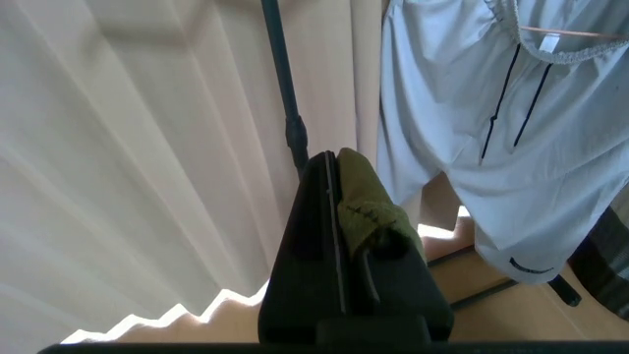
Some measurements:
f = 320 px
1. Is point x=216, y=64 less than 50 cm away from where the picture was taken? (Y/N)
N
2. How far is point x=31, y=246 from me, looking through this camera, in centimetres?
74.8 cm
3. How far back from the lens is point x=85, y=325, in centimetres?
106.0 cm
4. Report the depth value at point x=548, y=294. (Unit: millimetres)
1039 mm
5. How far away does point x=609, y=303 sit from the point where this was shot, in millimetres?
960 mm
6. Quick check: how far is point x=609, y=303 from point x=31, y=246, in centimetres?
157.9 cm
